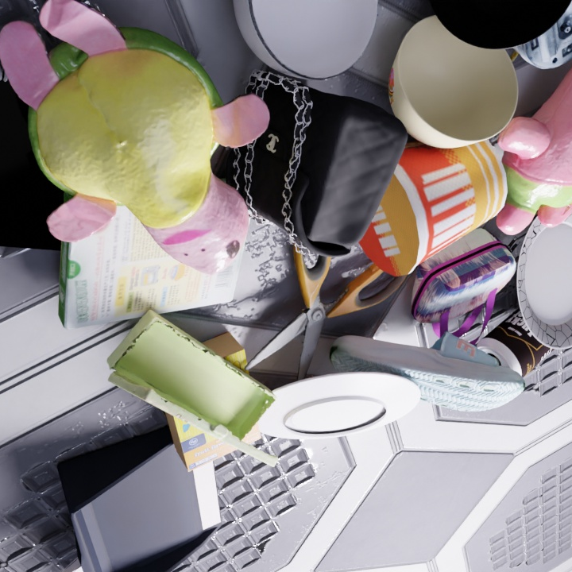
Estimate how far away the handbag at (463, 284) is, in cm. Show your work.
Opposite edges: (411, 315), (510, 250)
Physical size ≈ 14.5 cm
Size in pixels = √((510 − 411)² + (315 − 250)²) = 118 px
Focal length ≈ 730 px
Depth = focal length × physical size / size in pixels = 730 × 14.5 / 118 = 89.7 cm
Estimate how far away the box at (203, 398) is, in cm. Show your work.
Opposite edges: (113, 351), (277, 459)
Physical size ≈ 19.2 cm
Size in pixels = √((277 − 113)² + (459 − 351)²) = 196 px
Depth = focal length × physical size / size in pixels = 730 × 19.2 / 196 = 71.5 cm
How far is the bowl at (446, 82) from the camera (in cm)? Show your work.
Opposite edges: (435, 15), (435, 147)
Physical size ≈ 12.0 cm
Size in pixels = 147 − 15 = 132 px
Depth = focal length × physical size / size in pixels = 730 × 12.0 / 132 = 66.4 cm
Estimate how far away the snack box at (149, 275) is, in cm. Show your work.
Opposite edges: (59, 276), (242, 246)
Physical size ≈ 16.7 cm
Size in pixels = √((242 − 59)² + (276 − 246)²) = 185 px
Depth = focal length × physical size / size in pixels = 730 × 16.7 / 185 = 65.9 cm
